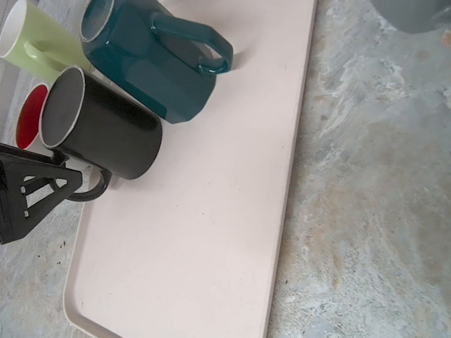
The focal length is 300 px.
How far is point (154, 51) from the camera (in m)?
0.260
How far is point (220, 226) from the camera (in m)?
0.276
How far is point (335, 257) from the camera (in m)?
0.216
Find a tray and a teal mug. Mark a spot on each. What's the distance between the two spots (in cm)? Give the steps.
Tray: pixel (195, 240), depth ≈ 29.0 cm
Teal mug: pixel (153, 67), depth ≈ 26.8 cm
Difference across the image ≈ 15.0 cm
Depth difference = 29.0 - 26.8 = 2.2 cm
Straight-line distance = sqrt(difference across the image^2 + depth difference^2) = sqrt(15.0^2 + 2.2^2) = 15.2 cm
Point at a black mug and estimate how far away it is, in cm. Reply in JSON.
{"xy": [115, 142], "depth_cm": 31.1}
